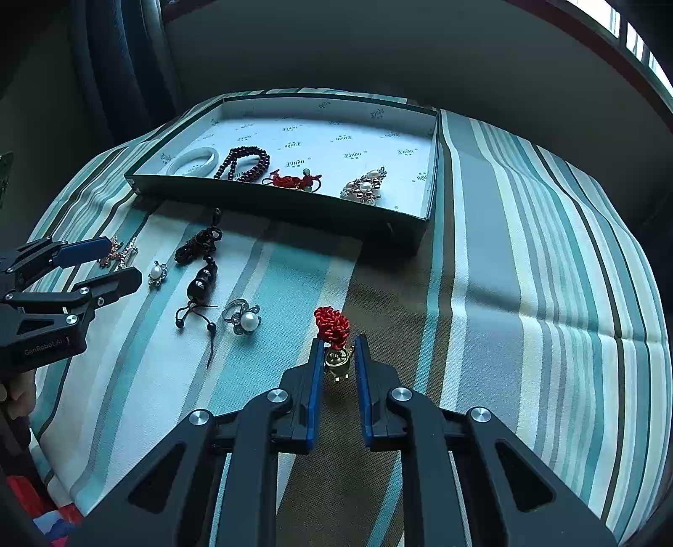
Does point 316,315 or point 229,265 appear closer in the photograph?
point 316,315

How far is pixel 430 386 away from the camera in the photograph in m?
0.129

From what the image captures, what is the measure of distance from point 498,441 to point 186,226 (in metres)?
0.252

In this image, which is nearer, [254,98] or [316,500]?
[316,500]

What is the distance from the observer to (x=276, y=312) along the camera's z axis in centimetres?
15.6

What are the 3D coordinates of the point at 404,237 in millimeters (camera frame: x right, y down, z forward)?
(43, -30, 165)

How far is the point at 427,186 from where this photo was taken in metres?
0.203

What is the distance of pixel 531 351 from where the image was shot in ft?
0.436

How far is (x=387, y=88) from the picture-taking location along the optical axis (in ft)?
1.832

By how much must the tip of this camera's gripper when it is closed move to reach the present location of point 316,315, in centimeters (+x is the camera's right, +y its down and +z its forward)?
(-1.2, -1.9, 0.2)

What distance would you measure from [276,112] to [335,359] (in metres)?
0.356

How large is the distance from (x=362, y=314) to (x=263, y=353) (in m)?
0.064

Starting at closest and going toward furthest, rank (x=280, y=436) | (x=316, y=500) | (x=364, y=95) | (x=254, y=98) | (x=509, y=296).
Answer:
(x=280, y=436), (x=316, y=500), (x=509, y=296), (x=254, y=98), (x=364, y=95)

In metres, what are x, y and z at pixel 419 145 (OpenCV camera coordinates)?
(0.094, -0.159, 0.259)

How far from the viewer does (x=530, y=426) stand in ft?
0.354

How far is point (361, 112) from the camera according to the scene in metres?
0.281

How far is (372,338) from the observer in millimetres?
146

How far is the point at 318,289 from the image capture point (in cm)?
16.4

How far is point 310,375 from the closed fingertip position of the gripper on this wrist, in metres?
0.043

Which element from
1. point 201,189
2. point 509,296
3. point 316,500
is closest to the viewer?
point 316,500

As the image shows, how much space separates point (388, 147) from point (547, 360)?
0.256m

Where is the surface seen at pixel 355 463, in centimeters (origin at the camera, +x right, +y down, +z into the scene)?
(0.8, 9.4, 10.9)

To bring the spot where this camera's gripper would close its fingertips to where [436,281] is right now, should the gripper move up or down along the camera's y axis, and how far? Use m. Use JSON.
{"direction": "up", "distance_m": 0.037}

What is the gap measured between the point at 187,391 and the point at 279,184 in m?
0.176

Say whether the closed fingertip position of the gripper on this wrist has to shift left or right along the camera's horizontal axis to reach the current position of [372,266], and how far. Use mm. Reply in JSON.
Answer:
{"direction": "right", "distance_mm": 22}

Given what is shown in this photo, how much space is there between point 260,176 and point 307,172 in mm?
60
